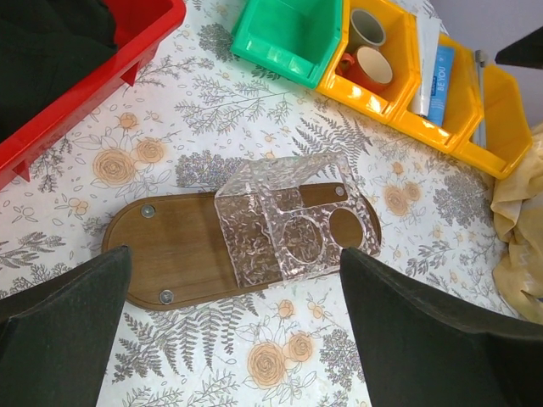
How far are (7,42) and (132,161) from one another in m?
0.137

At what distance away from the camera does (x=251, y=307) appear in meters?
0.355

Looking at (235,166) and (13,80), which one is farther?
(235,166)

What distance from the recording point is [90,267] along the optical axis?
110 millimetres

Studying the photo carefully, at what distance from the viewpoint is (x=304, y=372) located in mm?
356

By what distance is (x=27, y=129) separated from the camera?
9.43 inches

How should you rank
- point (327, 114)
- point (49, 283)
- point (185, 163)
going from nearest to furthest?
point (49, 283), point (185, 163), point (327, 114)

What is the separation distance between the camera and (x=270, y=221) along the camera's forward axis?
0.893 feet

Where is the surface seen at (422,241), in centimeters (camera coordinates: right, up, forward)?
(20.2, -5.1, 50.8)

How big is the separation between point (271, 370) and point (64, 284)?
28.7 centimetres

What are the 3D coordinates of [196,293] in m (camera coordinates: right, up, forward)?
(-0.065, -0.077, 0.306)

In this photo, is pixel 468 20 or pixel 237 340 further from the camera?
pixel 468 20

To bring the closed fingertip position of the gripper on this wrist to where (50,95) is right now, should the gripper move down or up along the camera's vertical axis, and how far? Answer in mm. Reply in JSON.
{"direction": "up", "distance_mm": 102}

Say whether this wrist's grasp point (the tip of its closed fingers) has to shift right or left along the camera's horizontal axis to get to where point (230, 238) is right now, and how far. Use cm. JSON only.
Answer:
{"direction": "left", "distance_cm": 2.5}

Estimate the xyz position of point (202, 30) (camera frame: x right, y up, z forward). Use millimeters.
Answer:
(-89, 222, 460)

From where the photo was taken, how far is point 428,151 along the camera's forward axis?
0.594m

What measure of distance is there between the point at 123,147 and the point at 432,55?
1.553 feet

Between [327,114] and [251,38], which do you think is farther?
[327,114]

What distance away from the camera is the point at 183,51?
43.4 cm

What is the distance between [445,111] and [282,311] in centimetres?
42.3

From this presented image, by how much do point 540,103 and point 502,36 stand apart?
156 mm

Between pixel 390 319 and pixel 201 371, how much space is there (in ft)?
0.833

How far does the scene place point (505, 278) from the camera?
21.33 inches

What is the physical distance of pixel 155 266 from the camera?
0.298m

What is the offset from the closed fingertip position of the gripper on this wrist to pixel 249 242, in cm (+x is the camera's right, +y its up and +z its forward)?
(-0.8, -1.7, 19.7)

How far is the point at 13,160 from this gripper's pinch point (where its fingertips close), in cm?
18.6

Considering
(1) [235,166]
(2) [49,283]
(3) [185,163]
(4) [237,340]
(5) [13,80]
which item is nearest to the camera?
(2) [49,283]
